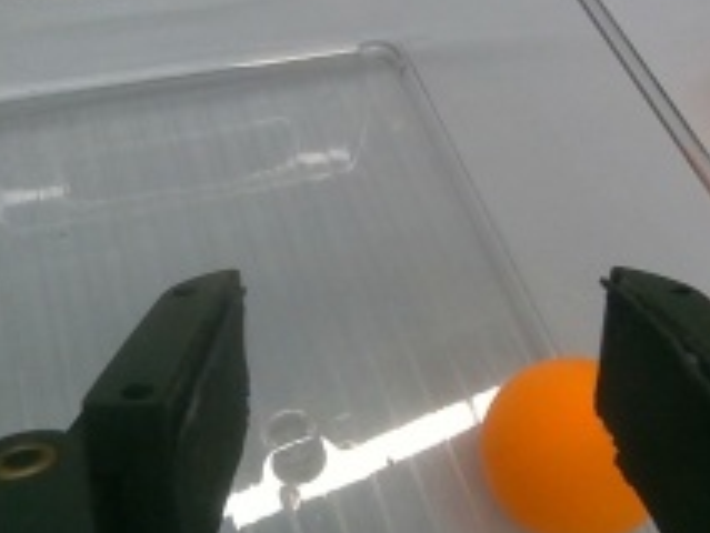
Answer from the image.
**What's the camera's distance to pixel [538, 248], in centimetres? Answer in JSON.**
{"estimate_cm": 21.8}

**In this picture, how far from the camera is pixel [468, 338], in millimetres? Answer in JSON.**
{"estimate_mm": 198}

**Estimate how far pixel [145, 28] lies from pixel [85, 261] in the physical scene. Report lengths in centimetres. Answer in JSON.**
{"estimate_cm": 9.0}

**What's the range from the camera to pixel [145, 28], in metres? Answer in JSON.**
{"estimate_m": 0.240}

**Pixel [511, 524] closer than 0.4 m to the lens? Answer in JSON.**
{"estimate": true}

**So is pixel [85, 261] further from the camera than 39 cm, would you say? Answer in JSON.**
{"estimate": false}

